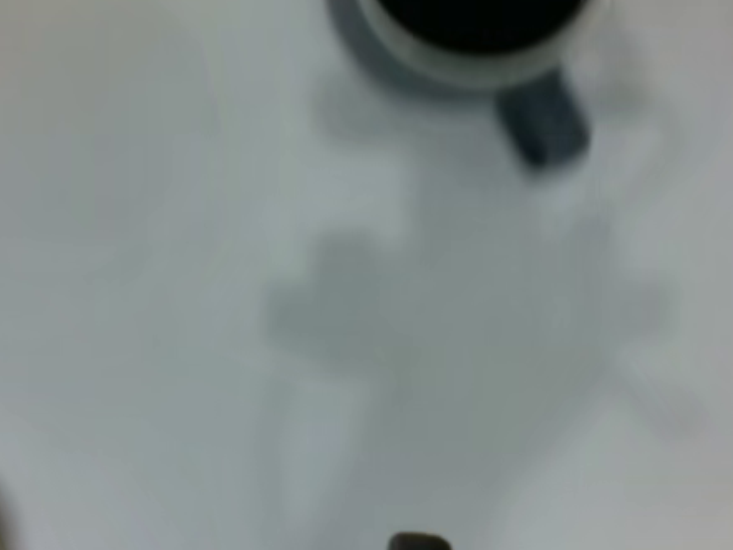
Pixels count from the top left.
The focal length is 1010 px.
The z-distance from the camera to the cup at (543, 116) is 35.3 centimeters.
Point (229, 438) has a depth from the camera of 43.2 centimeters.
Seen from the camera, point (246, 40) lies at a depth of 41.2 centimeters.
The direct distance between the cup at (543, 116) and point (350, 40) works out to 9.9 centimeters.
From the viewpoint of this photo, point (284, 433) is 43.3 centimeters away.
